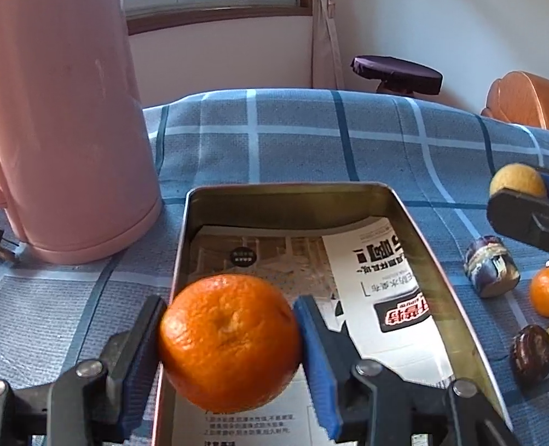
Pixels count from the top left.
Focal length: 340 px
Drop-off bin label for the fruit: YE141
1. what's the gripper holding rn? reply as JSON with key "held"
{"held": "orange citrus fruit"}
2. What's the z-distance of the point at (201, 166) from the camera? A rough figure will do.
about 34 cm
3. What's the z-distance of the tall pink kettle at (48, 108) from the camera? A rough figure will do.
about 17 cm
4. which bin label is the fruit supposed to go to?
The fruit goes to bin YE141.
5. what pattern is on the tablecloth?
blue check with pale and dark stripes
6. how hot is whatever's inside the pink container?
Can't tell the temperature of its contents from a photo.
